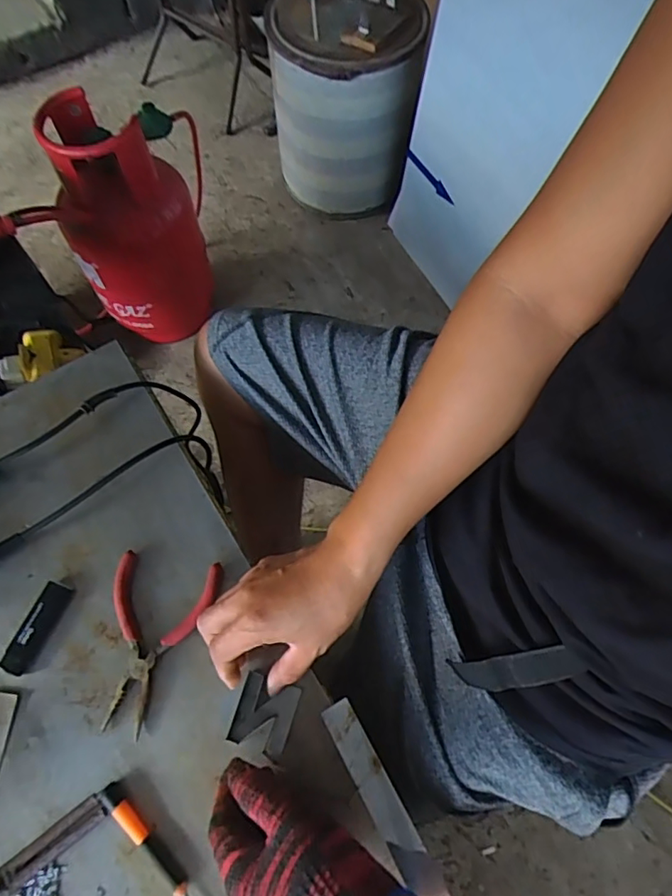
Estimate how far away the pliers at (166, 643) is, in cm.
47.2
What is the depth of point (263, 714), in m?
0.442
